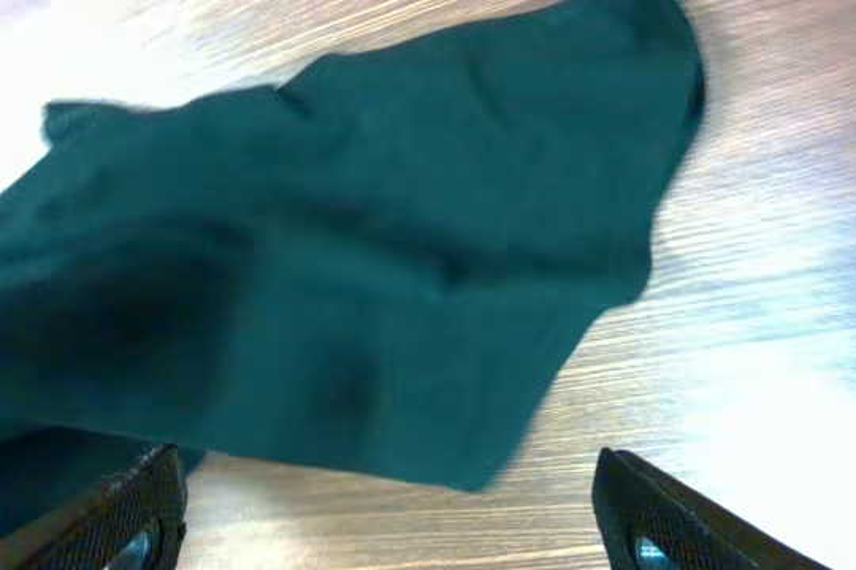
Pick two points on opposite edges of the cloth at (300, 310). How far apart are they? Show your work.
Actual span ~ 20.6 cm
Endpoints: (269, 88), (322, 466)
Span in the image = sqrt((322 - 269)**2 + (466 - 88)**2) = 382 px
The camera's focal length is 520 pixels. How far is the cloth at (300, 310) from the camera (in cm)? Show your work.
Distance from the camera = focal length * actual span / span in the image = 520 * 20.6 / 382 = 28.0 cm
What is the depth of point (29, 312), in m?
0.274
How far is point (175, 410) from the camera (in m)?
0.283
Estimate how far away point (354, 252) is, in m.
0.261
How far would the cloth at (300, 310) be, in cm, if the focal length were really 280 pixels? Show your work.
Distance from the camera = focal length * actual span / span in the image = 280 * 20.6 / 382 = 15.1 cm
